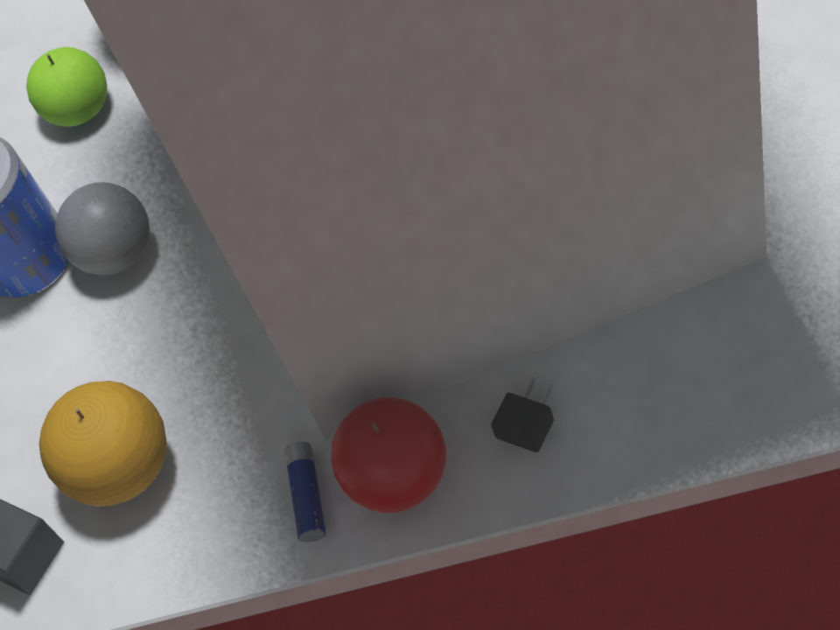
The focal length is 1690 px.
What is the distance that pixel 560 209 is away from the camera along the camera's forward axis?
100.7 cm

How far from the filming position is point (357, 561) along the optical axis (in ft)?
3.537

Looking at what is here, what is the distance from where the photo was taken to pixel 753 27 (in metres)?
0.930

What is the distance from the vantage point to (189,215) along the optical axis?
4.086 feet

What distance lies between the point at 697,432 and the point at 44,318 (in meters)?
0.479

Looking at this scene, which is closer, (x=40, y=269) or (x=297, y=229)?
(x=297, y=229)

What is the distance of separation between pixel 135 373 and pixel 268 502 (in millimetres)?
149

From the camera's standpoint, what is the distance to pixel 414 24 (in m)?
0.836

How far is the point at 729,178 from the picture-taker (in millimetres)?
1041

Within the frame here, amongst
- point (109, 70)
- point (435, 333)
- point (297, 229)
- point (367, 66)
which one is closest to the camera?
point (367, 66)

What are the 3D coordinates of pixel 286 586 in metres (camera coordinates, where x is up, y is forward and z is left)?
(-0.174, 1.080, 0.085)

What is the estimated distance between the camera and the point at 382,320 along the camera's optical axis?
1.038 meters

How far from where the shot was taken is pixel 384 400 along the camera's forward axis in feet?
3.498

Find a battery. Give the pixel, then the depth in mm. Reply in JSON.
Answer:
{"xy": [304, 492], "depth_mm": 1090}

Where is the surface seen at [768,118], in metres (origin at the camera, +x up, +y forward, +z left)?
(0.138, 1.188, -0.246)

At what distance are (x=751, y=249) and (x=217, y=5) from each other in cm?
47.1

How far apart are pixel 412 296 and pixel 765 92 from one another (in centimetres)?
33.8

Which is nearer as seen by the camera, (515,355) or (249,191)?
(249,191)
